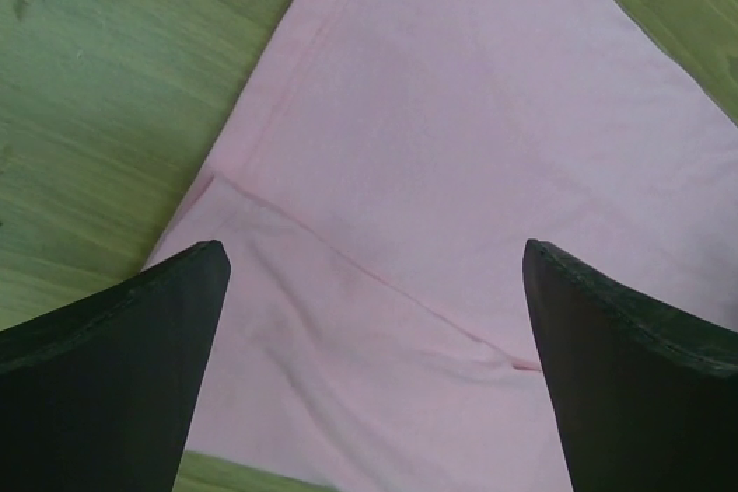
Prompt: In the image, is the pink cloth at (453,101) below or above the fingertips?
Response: above

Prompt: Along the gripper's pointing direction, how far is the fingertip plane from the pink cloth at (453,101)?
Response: 0.14 metres

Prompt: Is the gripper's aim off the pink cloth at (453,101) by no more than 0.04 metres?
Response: no

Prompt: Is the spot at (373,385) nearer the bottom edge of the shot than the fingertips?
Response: yes

